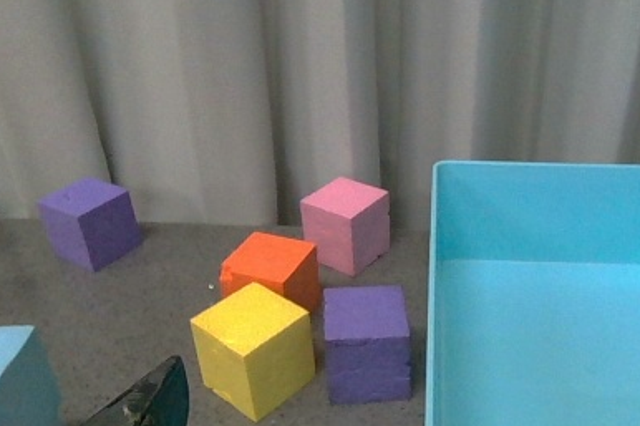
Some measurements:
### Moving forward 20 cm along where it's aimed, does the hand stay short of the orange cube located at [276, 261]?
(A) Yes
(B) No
A

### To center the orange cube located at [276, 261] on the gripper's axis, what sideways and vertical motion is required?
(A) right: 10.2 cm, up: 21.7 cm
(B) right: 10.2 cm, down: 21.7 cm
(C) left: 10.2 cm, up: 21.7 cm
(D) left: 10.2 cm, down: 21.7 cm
D

